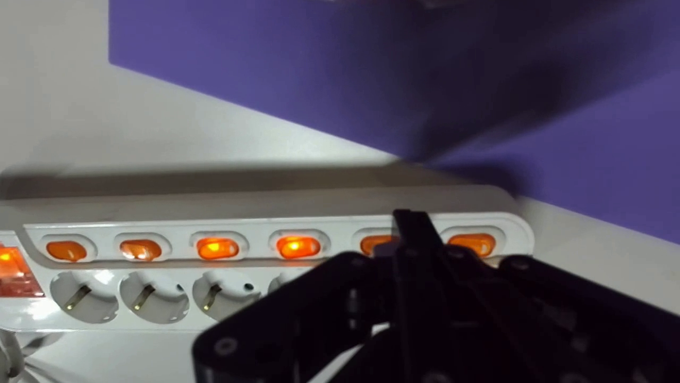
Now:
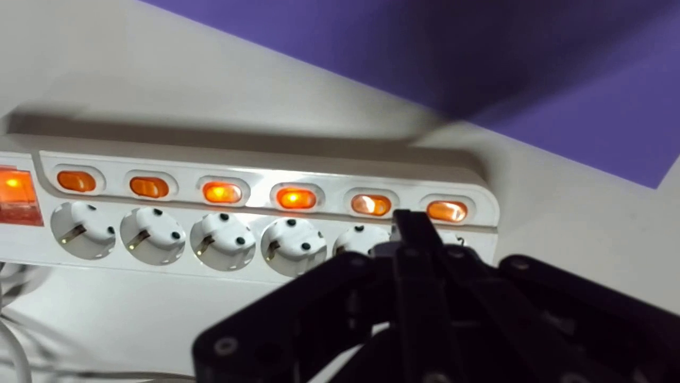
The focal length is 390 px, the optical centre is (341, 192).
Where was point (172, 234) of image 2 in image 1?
[177, 286]
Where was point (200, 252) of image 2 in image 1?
[206, 306]
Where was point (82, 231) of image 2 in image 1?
[87, 291]
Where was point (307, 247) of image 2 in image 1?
hidden
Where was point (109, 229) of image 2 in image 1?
[111, 291]
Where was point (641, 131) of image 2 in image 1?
out of view
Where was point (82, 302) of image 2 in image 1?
[101, 343]
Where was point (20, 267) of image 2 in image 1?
hidden
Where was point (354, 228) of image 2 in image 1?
hidden
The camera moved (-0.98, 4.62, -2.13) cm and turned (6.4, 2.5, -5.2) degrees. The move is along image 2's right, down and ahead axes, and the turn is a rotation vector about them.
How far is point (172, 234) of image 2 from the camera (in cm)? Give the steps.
Same point in image 1: (177, 286)
Lens distortion: small
Corrected for the turn = (177, 286) rotated by (-6.4, -2.5, 5.2) degrees = (140, 319)
Disparity in y = 319 − 234 = 85 px
Pixels from centre = 319 − 192 = 127 px
Depth = (focal length × move down − pixels from centre × move ahead) ÷ disparity = (390 × 4.62 − 127 × (-2.13)) ÷ 85 = (1801.8 − (-270.51)) ÷ 85 = 2072.31 ÷ 85 = 24.4 cm
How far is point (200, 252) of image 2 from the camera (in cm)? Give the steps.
Same point in image 1: (206, 306)
Lens distortion: small
Corrected for the turn = (206, 306) rotated by (-6.4, -2.5, 5.2) degrees = (168, 343)
Disparity in y = 343 − 252 = 91 px
Pixels from centre = 343 − 192 = 151 px
Depth = (focal length × move down − pixels from centre × move ahead) ÷ disparity = (390 × 4.62 − 151 × (-2.13)) ÷ 91 = (1801.8 − (-321.63)) ÷ 91 = 2123.43 ÷ 91 = 23.3 cm
